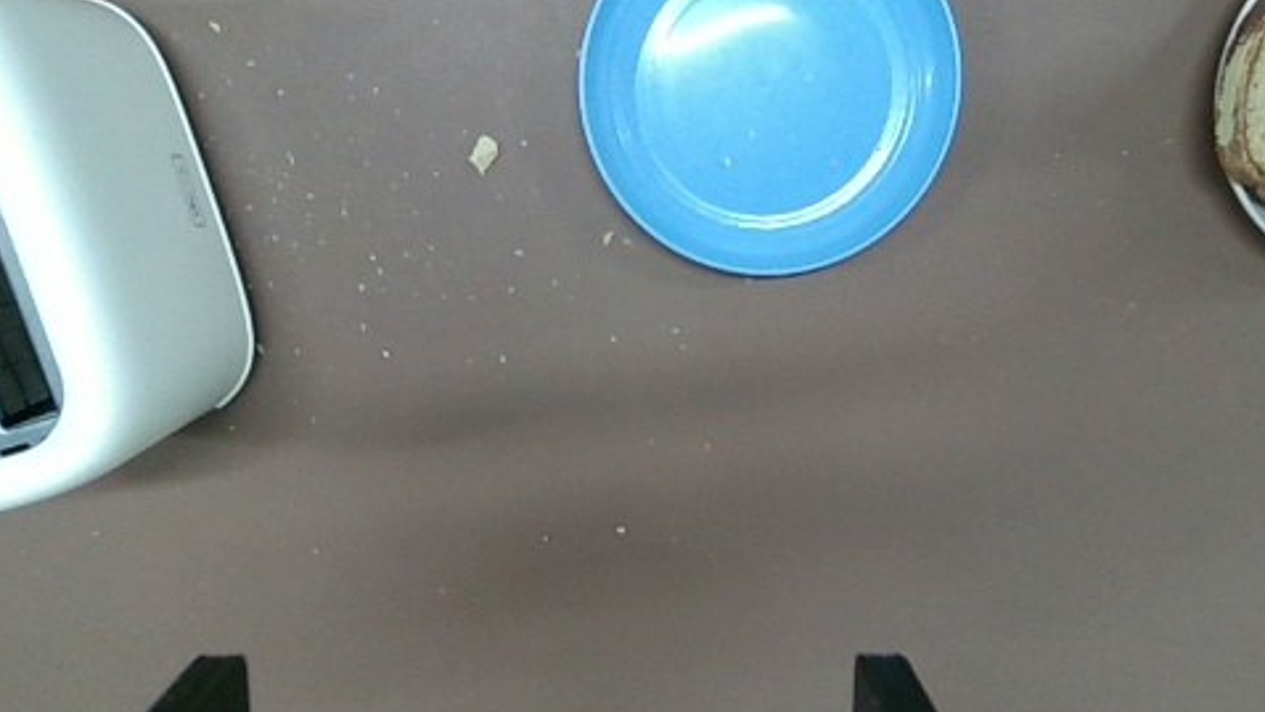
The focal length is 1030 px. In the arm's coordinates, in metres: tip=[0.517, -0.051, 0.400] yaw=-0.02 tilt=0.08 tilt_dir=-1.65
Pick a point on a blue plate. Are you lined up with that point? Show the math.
Blue plate: at (774, 72)
Where the gripper would land: (604, 278)
Gap right in the image ≈ 0.091 m
Gap up in the image ≈ 0.109 m
Image right, in the arm's axes = (cos(yaw), sin(yaw)) = (cos(-0.02), sin(-0.02)) = (1.000, -0.020)
Image up, in the arm's axes = (-sin(yaw), cos(yaw)) = (0.020, 1.000)
Move = gap right * image right + gap up * image up = 0.091 * (1.000, -0.020) + 0.109 * (0.020, 1.000) = (0.093, 0.107) m
Goal = tip + move = (0.517, -0.051) + (0.093, 0.107) = (0.610, 0.056) m
Length of the move = sqrt(0.093^2 + 0.107^2) = 0.142 m
Lined up (within 0.02 m)? 0.142 >= 0.02, so no
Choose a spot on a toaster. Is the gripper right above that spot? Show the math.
Toaster: at (9, 117)
Where the gripper would land: (604, 278)
Gap right in the image ≈ -0.228 m
Gap up in the image ≈ 0.091 m
Image right, in the arm's axes = (cos(yaw), sin(yaw)) = (cos(-0.02), sin(-0.02)) = (1.000, -0.020)
Image up, in the arm's axes = (-sin(yaw), cos(yaw)) = (0.020, 1.000)
Move = gap right * image right + gap up * image up = -0.228 * (1.000, -0.020) + 0.091 * (0.020, 1.000) = (-0.226, 0.096) m
Goal = tip + move = (0.517, -0.051) + (-0.226, 0.096) = (0.291, 0.045) m
Length of the move = sqrt((-0.226)^2 + 0.096^2) = 0.246 m
Lined up (within 0.02 m)? 0.246 >= 0.02, so no
